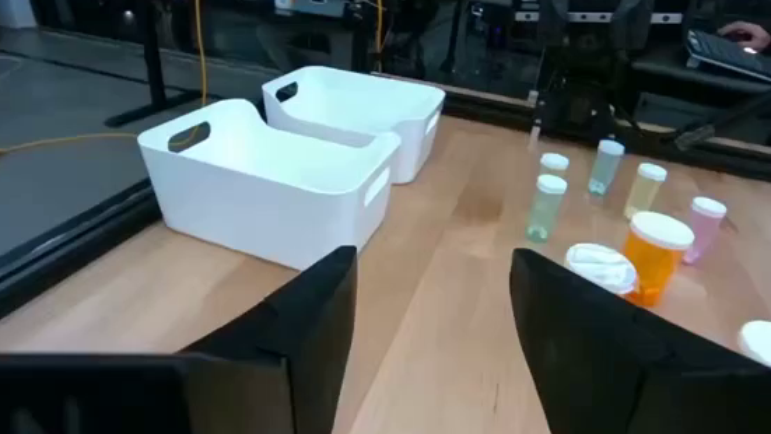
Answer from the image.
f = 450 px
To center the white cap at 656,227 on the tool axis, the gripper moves 7.5 inches right and 3.5 inches down.
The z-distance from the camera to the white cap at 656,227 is 13.7 inches.
